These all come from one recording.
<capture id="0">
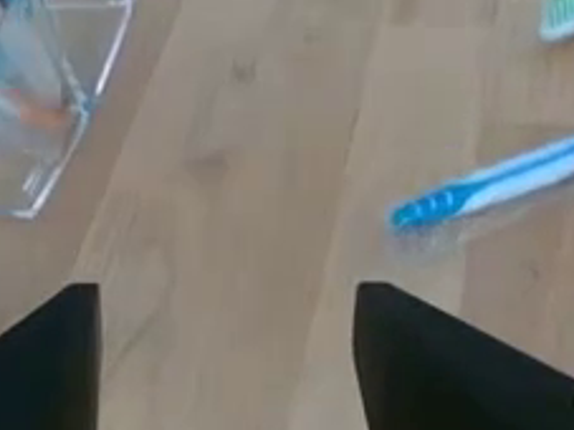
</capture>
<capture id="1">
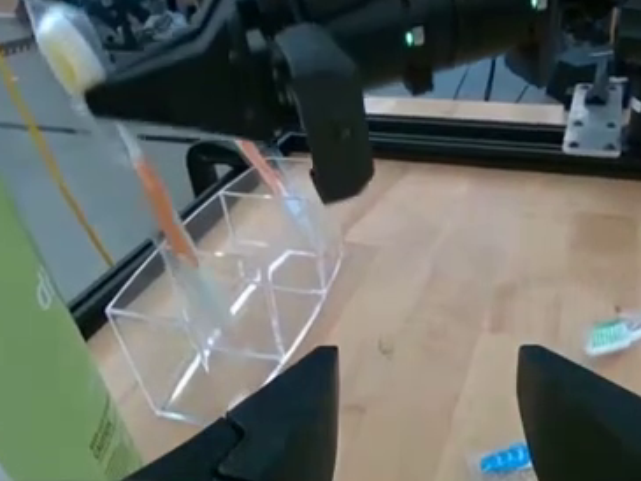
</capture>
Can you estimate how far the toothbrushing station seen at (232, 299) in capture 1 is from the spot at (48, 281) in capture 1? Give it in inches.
Looks like 8.4 in.
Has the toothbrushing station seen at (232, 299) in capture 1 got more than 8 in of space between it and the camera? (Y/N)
Y
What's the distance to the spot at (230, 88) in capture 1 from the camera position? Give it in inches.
Looks like 8.9 in.
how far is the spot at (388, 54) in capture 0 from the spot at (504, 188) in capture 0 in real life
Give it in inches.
Roughly 3.3 in in a straight line.
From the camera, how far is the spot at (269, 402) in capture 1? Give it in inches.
I'd estimate 3.1 in.
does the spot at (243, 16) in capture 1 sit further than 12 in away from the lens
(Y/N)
N
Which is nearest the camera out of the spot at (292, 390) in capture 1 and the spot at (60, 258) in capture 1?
That's the spot at (292, 390) in capture 1.
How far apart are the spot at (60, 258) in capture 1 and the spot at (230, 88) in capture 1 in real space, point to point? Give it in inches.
My estimate is 86.5 in.
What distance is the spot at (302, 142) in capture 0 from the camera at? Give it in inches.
It's 13.0 in away.
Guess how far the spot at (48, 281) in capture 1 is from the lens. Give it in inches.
Around 8.2 in.
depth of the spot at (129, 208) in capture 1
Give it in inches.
Looks like 97.7 in.
